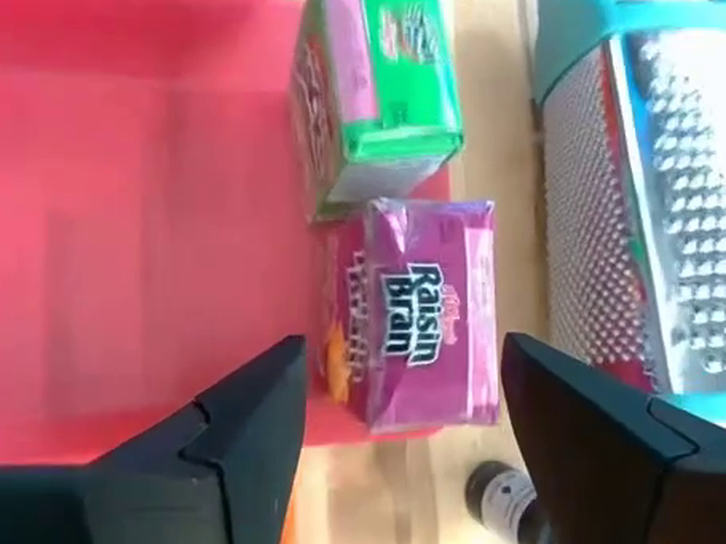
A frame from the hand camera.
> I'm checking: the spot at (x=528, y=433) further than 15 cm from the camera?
No.
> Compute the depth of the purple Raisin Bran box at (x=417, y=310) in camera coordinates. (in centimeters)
Approximately 15.4 cm.
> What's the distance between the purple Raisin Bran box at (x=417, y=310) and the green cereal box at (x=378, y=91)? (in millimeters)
Approximately 68 mm.
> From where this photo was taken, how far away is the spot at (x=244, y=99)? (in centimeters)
Approximately 27.9 cm.
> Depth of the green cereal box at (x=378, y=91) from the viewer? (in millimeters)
Approximately 160 mm.
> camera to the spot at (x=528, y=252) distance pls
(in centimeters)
Approximately 30.5 cm.
